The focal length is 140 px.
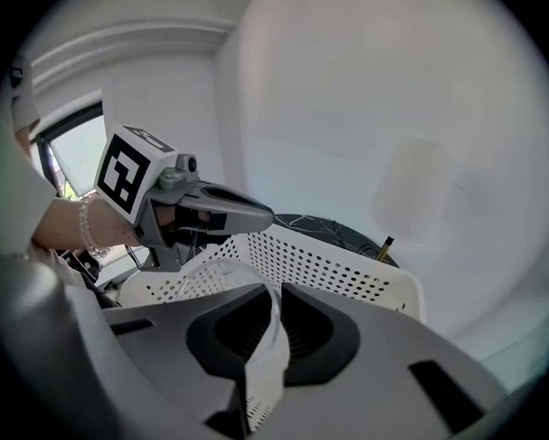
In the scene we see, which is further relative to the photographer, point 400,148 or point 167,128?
point 167,128

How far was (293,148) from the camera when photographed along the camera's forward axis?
0.65 meters

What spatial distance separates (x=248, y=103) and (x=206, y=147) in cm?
79.9

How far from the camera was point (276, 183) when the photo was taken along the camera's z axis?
0.86 m

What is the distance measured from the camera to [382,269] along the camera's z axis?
15.7cm

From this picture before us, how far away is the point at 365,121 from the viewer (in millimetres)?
352

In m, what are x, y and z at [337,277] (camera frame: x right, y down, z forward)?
(0.106, 0.098, 0.208)

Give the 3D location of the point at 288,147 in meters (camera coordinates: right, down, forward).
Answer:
(0.071, -0.390, 0.674)

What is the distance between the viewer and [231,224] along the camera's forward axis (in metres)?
0.14

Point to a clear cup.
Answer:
[207, 270]

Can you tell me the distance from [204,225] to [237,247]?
0.20m

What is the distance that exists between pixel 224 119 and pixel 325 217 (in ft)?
4.17

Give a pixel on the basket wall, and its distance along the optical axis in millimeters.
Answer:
(328, 270), 213 millimeters

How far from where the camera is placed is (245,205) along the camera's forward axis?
148 mm

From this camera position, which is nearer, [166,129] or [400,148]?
[400,148]

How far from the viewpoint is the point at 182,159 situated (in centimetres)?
12.5

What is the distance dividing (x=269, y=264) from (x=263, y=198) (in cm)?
77.8

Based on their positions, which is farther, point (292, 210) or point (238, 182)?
point (238, 182)

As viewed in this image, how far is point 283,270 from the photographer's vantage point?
284mm
